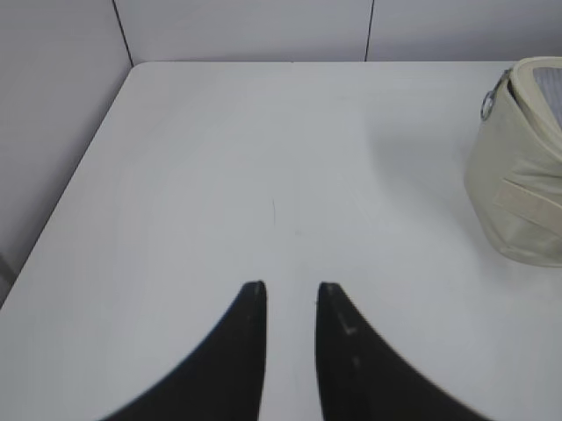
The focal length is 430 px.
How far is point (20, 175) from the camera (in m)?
0.45
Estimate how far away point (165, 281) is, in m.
0.41
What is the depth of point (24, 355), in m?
0.36
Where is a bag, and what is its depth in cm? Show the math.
Position in the image: (517, 175)
Edge pixels: (512, 65), (512, 260)
Span in the image = 260 - 65 = 195 px
Actual span ≈ 18.2 cm
Distance from the camera = focal length · actual span / span in the image = 430 · 18.2 / 195 = 40.1 cm
